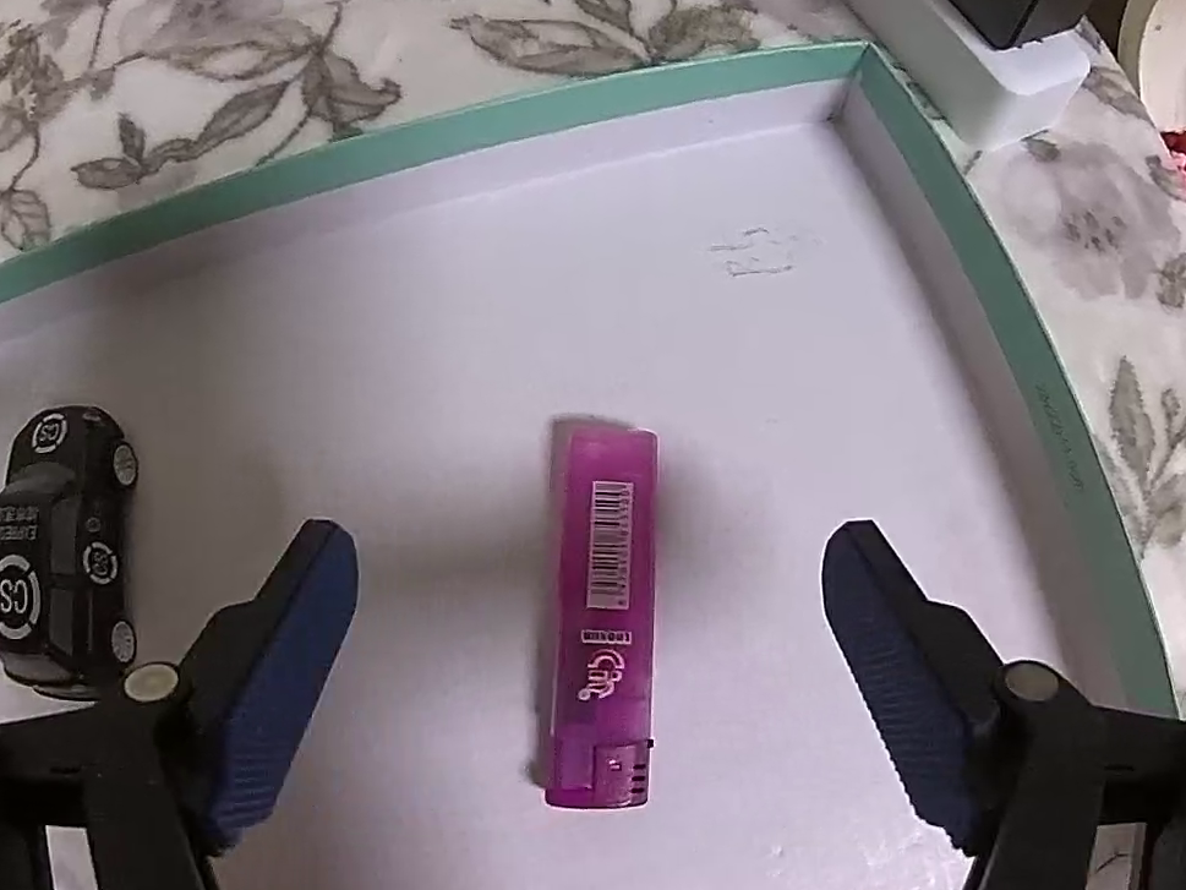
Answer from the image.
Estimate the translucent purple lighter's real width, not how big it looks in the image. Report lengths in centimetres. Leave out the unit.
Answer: 1.9
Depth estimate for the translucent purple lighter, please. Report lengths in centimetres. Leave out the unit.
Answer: 13.1
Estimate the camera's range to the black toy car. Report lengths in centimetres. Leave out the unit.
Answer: 12.4
